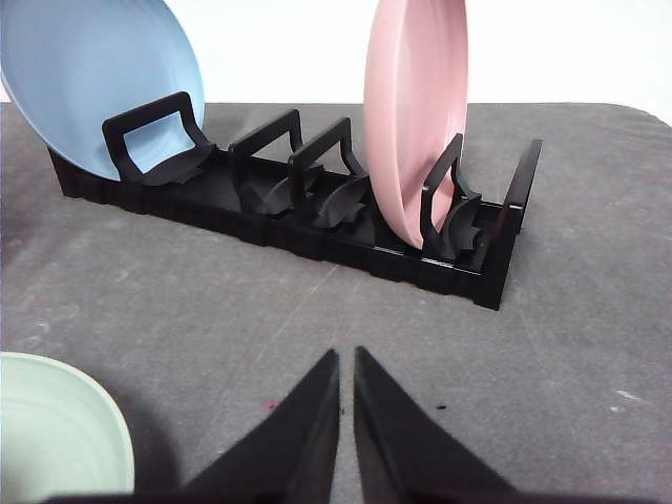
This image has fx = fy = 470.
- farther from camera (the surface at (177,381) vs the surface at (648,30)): The surface at (648,30).
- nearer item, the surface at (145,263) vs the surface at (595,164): The surface at (145,263).
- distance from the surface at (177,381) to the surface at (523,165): 25.8 cm.
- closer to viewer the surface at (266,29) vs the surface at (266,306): The surface at (266,306).
